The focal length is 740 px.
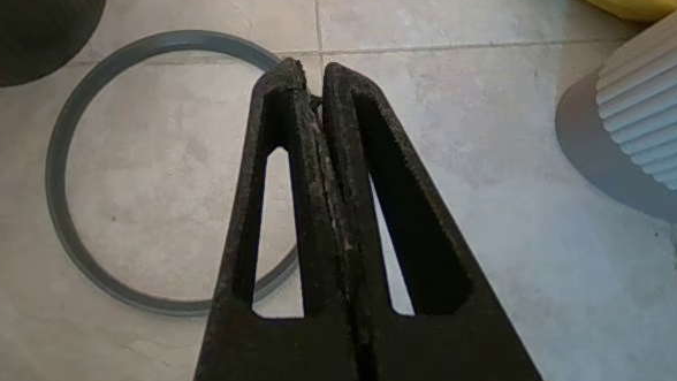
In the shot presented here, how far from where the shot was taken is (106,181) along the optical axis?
65.3 centimetres

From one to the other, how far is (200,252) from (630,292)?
1.244 feet

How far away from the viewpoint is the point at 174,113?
66.7 centimetres

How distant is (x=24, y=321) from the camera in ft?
2.068

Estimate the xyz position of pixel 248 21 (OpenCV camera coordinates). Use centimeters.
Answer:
(-8.6, -16.0, 68.5)

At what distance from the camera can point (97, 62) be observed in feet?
2.185

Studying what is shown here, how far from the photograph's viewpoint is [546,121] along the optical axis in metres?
0.704

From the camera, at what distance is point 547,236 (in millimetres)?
690

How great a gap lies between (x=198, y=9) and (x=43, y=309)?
0.999 feet

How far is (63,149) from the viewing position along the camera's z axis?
647 mm

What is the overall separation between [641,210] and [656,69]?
20.8cm

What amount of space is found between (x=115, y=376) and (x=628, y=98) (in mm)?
466

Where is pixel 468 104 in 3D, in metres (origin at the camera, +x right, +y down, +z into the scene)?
(0.118, -0.081, 0.697)

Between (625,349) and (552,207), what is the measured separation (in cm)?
13.4

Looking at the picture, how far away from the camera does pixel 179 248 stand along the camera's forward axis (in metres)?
0.653

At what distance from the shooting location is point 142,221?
0.652 metres

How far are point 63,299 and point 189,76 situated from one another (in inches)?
8.95

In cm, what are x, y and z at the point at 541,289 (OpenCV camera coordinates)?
(17.6, 8.5, 68.3)
